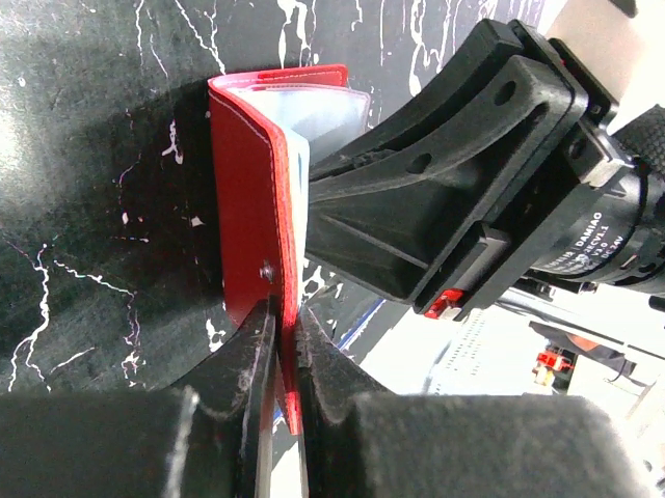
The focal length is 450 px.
measured depth of pixel column 179, row 73 ... 149 mm
measured depth of pixel column 100, row 312 ... 152 mm
measured depth of pixel column 6, row 455 ... 29 mm
measured depth of pixel column 657, row 145 ... 162 mm
measured depth of pixel column 19, row 266 ... 122 mm
measured depth of pixel column 553, row 375 ... 2893 mm
